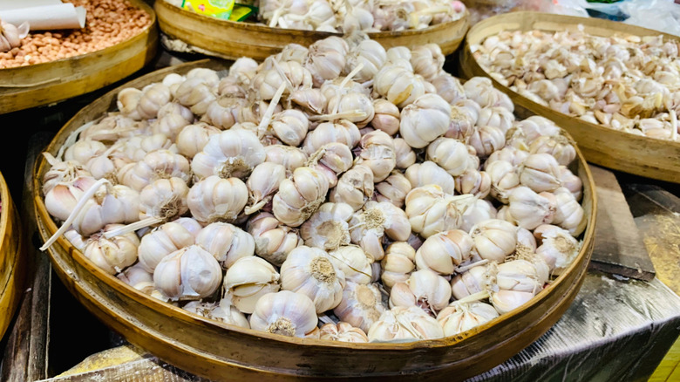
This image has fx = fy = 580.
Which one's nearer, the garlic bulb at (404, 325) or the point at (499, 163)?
garlic bulb at (404, 325)
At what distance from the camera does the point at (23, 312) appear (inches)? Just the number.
17.9
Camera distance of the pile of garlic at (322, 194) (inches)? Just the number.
16.2
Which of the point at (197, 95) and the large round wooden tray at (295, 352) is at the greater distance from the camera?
point at (197, 95)
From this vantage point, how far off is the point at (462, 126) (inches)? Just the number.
19.5
